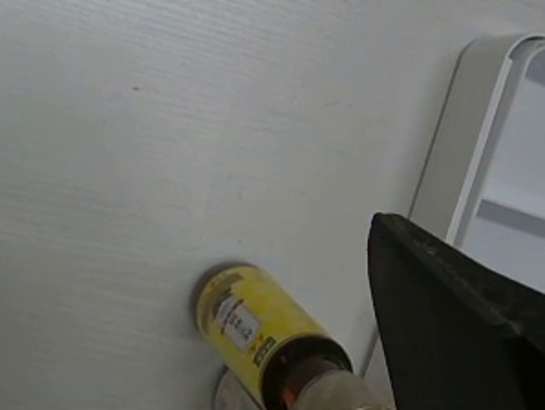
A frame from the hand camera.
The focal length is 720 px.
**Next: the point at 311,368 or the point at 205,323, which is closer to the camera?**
the point at 311,368

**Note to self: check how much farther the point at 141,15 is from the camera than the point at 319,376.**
approx. 3.2 inches

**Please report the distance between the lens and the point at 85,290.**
approx. 13.5 inches

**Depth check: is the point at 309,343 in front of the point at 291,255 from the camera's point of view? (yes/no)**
yes

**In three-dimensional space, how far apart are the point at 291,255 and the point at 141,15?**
approx. 5.6 inches

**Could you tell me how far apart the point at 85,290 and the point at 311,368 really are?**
approx. 5.3 inches

